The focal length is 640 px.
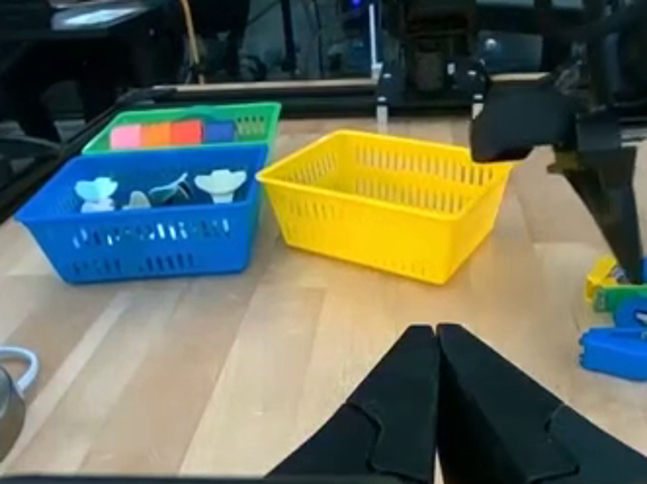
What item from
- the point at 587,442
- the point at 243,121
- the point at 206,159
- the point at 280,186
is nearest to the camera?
the point at 587,442

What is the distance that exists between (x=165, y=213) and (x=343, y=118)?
0.365 meters

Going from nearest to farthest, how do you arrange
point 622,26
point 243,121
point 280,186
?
1. point 622,26
2. point 280,186
3. point 243,121

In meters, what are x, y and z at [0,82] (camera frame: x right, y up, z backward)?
(-1.180, 0.586, -2.407)

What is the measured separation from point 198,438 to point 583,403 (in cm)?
18.4

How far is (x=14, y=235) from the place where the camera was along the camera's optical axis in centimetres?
52.2

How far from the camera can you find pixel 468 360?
0.288 feet

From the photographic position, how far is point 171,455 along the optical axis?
0.293m

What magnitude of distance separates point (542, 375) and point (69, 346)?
26.7cm

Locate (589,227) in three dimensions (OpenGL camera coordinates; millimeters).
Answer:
(194, 11, -447)

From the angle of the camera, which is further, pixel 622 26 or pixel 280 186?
pixel 280 186

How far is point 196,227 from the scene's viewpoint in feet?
1.356

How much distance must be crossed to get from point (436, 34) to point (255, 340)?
448mm

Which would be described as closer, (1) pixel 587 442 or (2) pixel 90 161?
(1) pixel 587 442

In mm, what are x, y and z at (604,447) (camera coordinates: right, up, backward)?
(29, -21, -62)

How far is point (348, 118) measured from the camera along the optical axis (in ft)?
2.379

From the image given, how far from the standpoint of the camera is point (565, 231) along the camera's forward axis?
0.447 metres

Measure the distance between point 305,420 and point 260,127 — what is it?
341mm

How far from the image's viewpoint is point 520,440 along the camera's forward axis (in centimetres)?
6.4

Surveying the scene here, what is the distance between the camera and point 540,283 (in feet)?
1.274

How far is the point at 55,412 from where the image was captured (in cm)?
32.7

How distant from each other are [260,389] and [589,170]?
0.204 m

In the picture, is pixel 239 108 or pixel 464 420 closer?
pixel 464 420
